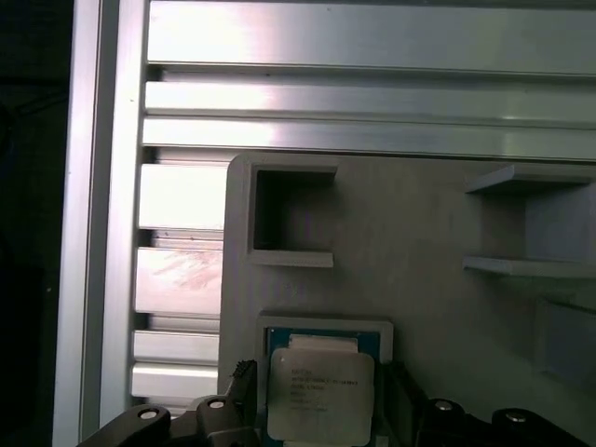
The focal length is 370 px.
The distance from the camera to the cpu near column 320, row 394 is 15 centimetres.
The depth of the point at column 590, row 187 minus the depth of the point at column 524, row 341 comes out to -4 centimetres.
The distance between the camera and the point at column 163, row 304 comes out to 17 centimetres.
